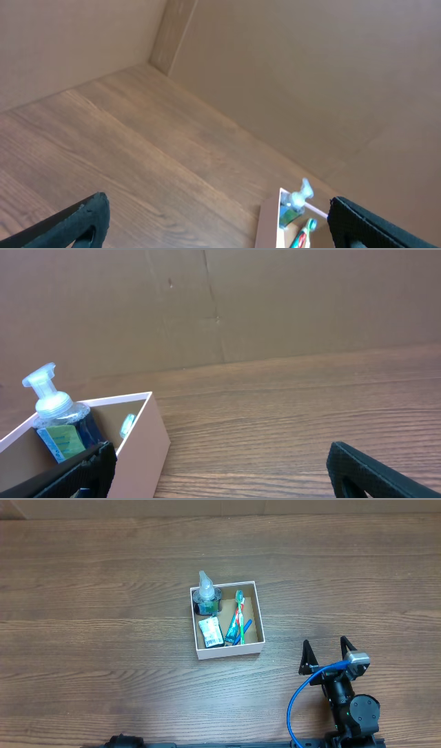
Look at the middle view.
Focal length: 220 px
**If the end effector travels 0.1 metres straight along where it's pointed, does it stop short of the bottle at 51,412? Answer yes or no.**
Yes.

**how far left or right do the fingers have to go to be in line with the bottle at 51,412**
Left by 0.233 metres.

